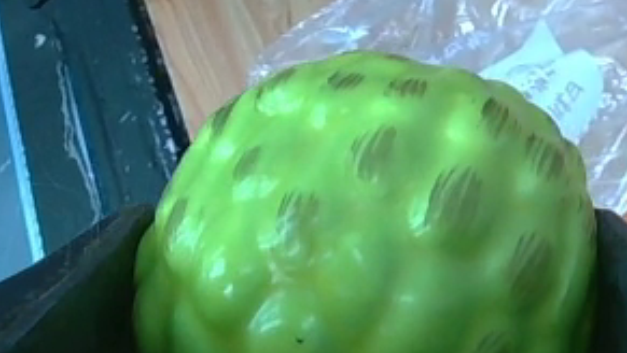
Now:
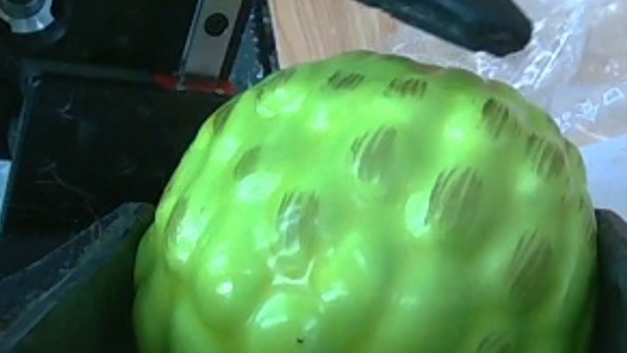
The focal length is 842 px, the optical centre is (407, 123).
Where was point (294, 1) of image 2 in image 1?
[183, 40]
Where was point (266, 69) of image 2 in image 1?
[165, 106]
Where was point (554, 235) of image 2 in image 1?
moved
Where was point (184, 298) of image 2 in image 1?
moved
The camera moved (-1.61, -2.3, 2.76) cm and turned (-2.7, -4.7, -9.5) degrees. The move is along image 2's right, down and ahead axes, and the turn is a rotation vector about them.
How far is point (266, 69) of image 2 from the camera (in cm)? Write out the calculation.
Match in image 1: (165, 106)
Lens distortion: small
Without the rotation = (165, 106) rotated by (2.7, 4.7, 9.5) degrees = (247, 34)
Shift in y = 34 − 69 = -35 px
Pixels from centre = 34 − 123 = -89 px
Depth = (focal length × move down − pixels from centre × move ahead) / shift = (842 × (-2.3) − (-89) × 2.76) / (-35) = (-1936.6 − (-245.64)) / (-35) = -1690.96 / (-35) = 48.3 cm
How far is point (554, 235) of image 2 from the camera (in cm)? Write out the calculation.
Match in image 1: it moved, so can't triangulate
Estimated depth ≈ 11.3 cm
